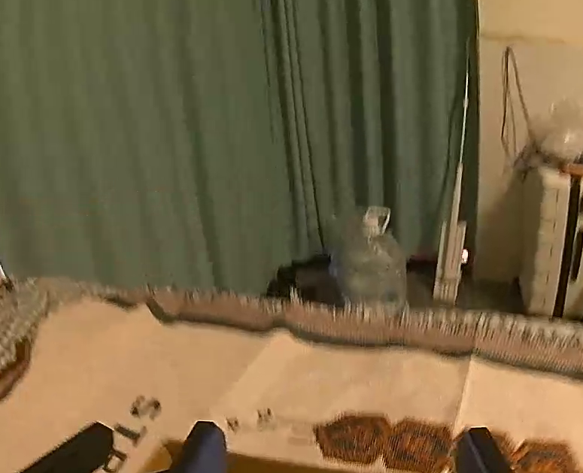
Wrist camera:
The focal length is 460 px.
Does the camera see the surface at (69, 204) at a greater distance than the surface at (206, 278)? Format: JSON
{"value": false}
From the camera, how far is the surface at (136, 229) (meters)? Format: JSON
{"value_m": 1.368}
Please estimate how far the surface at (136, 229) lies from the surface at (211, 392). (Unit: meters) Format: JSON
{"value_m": 0.966}
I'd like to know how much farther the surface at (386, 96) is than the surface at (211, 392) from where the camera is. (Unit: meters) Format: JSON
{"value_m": 1.539}
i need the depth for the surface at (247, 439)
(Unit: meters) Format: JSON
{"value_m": 0.436}
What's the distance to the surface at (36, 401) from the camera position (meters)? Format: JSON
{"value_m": 0.473}
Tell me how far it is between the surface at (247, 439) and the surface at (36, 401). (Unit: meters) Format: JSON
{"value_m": 0.269}
